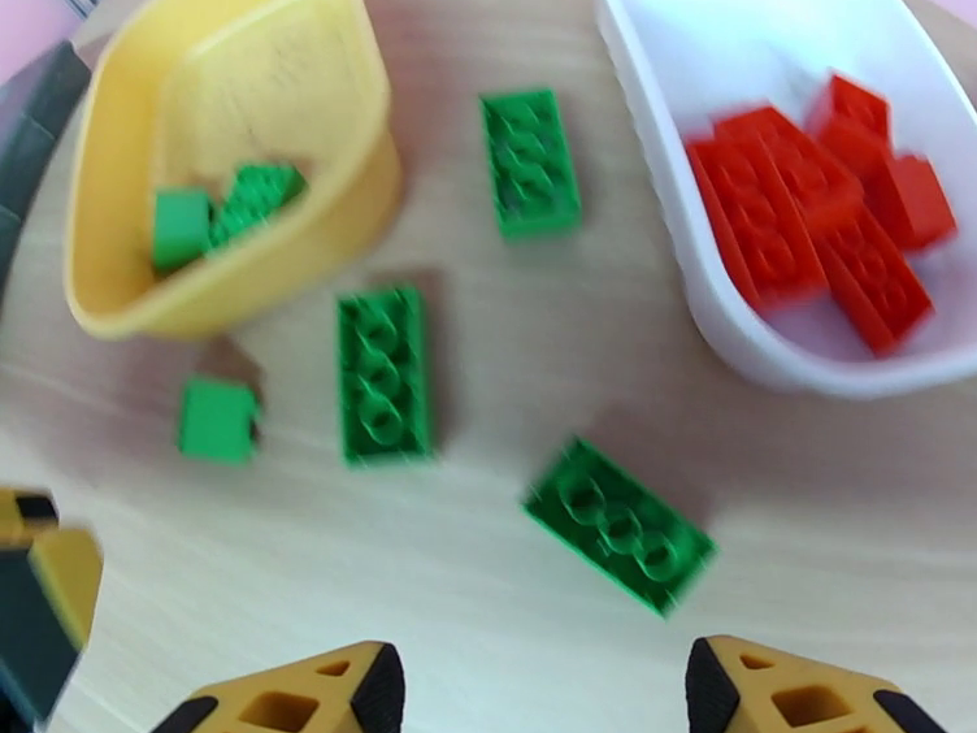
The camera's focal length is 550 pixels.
lateral gap to the small green brick at 586,499: right: 1.5 cm
lateral gap to the yellow tub at 225,77: left: 19.0 cm
lateral gap to the long green lego at 383,368: left: 5.6 cm
estimated depth of the small green brick at 586,499: 18.2 cm
the yellow tub at 225,77 depth (from camera): 24.2 cm
